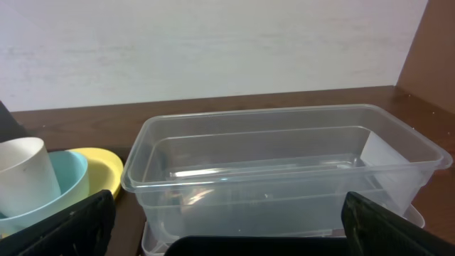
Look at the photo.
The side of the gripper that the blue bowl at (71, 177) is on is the left.
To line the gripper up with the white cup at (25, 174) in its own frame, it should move 22.2 cm left and 8.2 cm down.
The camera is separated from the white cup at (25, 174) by 25.3 cm.
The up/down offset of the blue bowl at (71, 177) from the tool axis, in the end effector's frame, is 13.2 cm down.
